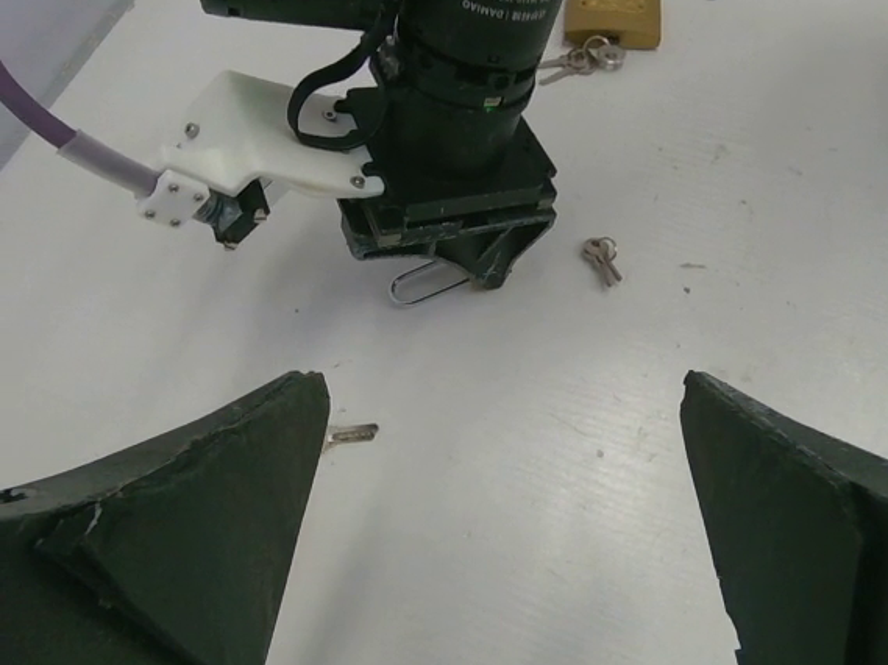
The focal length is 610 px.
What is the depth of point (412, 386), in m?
0.347
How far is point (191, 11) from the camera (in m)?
0.473
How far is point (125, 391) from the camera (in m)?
0.356
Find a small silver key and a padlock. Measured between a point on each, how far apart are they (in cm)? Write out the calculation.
Small silver key: pixel (601, 248), depth ≈ 37.0 cm
Padlock: pixel (618, 10), depth ≈ 42.3 cm
Gap across the image ≈ 17.3 cm
Depth gap = 42.3 - 37.0 = 5.3 cm
Total distance = √(gap across the image² + depth gap²) = √(17.3² + 5.3²) = 18.1 cm
